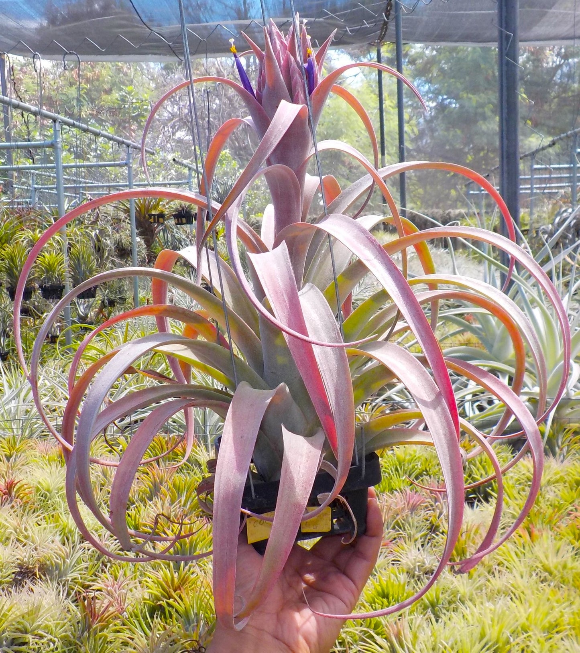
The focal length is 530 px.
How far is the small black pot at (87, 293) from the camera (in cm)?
293.0
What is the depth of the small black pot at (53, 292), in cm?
281.3
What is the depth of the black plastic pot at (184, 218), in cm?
396.1
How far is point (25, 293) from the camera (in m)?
3.154
